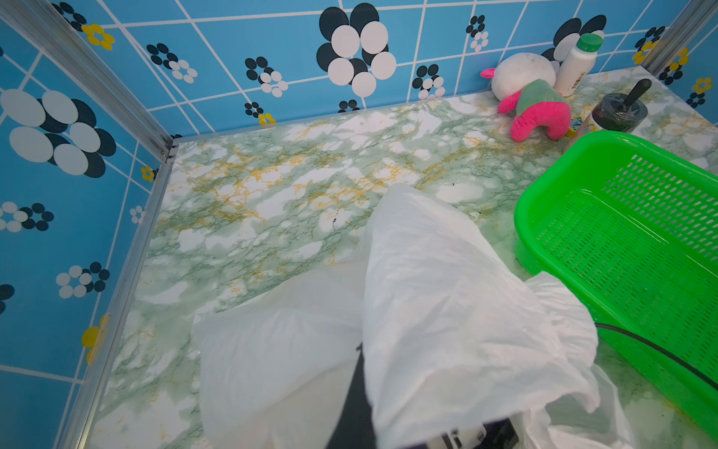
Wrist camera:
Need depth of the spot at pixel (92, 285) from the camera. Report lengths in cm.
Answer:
40.3
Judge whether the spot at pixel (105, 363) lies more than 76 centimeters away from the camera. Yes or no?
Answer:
no
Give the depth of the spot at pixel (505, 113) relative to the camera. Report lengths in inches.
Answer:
21.3
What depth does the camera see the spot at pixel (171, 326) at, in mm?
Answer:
359
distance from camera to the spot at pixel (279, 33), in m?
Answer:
0.455
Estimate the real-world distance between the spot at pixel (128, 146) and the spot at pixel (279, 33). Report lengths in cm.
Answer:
37.0
